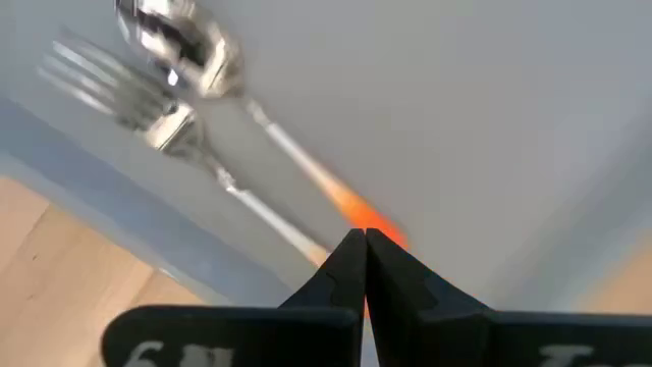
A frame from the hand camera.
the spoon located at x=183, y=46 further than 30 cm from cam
No
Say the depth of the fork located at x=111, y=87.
15.6 cm
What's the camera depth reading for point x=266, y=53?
15.8 cm
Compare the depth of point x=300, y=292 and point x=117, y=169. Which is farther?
Point x=117, y=169
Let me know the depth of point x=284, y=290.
18.0 cm
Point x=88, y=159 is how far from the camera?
15.9 cm
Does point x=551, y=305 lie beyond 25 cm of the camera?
No
